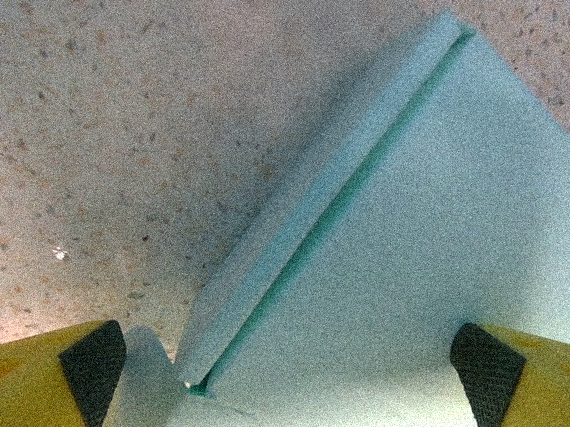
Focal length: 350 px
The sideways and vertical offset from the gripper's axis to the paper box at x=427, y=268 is 3 centimetres to the right and 2 centimetres up.
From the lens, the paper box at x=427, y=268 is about 9 centimetres away.
